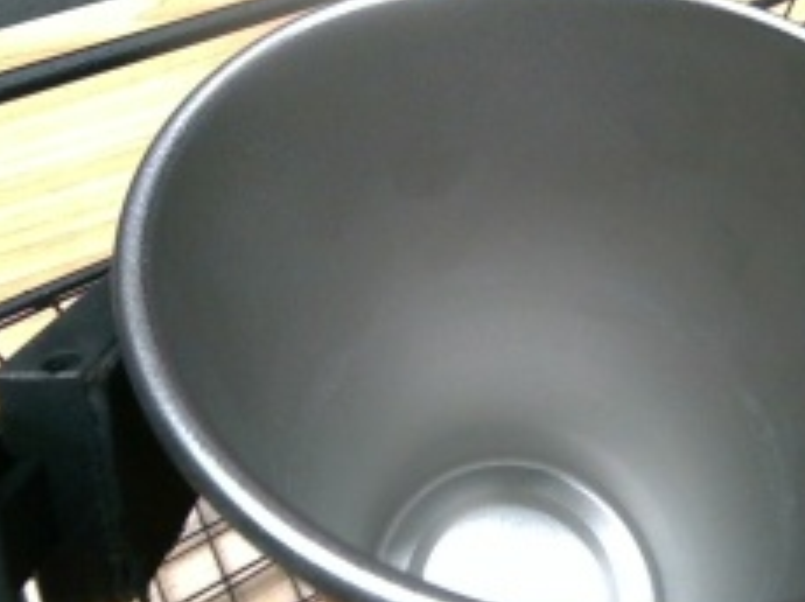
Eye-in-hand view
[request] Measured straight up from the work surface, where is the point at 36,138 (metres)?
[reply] approx. 0.000 m
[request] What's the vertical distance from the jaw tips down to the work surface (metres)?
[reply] approx. 0.096 m
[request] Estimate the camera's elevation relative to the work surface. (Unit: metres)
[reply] approx. 0.191 m
